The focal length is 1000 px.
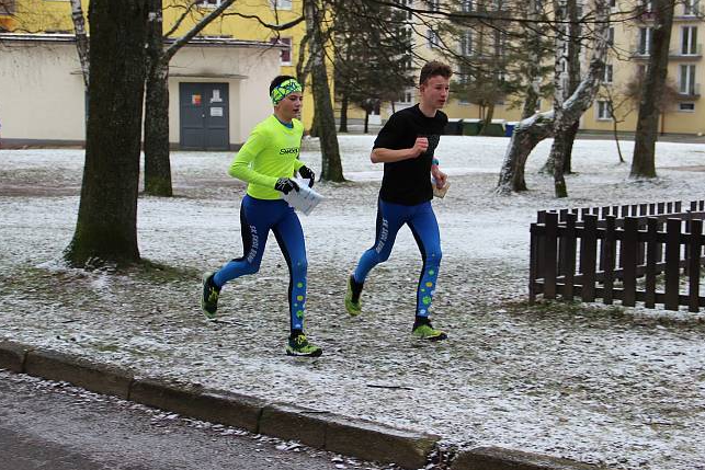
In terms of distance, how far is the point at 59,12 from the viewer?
48.3 meters

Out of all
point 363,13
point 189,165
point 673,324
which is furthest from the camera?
point 189,165

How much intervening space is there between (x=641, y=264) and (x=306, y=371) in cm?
397

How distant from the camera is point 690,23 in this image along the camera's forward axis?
70.1m

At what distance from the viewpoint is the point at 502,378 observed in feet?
21.7

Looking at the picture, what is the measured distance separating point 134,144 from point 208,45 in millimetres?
29188

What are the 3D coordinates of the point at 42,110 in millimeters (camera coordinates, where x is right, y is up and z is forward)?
(-12161, 4904, 39638)

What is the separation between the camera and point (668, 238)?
8813 mm

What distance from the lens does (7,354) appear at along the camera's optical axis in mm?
7276

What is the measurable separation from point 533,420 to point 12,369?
3768 mm

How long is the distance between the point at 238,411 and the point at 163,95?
15.7 metres

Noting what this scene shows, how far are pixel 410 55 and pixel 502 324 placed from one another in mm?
4402

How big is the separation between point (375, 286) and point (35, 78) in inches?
1282

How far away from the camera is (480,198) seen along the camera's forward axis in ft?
73.0

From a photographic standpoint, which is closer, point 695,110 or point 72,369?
point 72,369

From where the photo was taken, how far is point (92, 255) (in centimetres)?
1009

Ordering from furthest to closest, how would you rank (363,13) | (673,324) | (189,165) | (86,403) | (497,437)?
(189,165) > (363,13) > (673,324) > (86,403) > (497,437)

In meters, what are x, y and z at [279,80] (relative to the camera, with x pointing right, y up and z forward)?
(-0.53, 1.11, 7.19)

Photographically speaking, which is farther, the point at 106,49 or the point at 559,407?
the point at 106,49

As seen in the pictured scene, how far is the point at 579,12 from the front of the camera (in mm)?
24411

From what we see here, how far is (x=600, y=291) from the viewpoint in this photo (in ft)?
29.7

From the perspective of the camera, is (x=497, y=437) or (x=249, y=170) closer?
(x=497, y=437)

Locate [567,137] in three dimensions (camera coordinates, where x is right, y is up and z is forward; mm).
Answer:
(5466, 2481, 25371)
